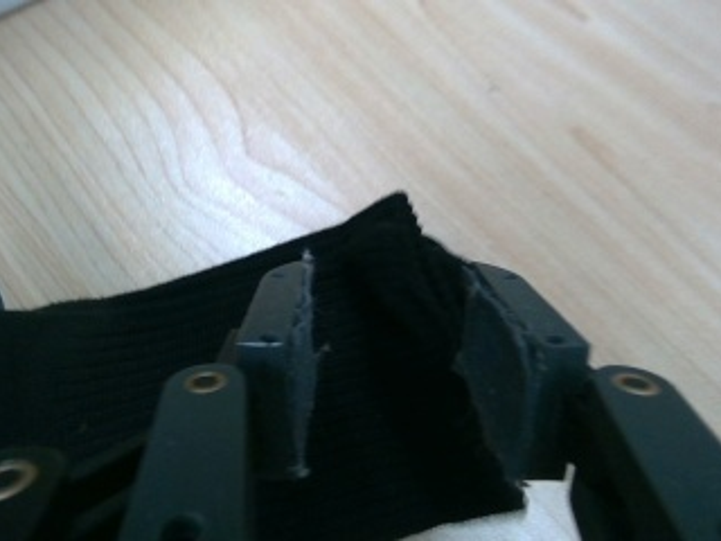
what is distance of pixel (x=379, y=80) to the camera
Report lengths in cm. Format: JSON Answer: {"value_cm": 19.9}
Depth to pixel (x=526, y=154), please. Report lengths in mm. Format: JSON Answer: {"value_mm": 190}
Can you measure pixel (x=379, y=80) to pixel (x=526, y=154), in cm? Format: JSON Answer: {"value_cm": 6.5}
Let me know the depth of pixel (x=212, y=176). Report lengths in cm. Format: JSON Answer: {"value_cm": 17.7}
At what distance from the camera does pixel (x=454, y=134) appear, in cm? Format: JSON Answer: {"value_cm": 19.1}
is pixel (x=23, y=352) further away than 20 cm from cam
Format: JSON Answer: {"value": false}
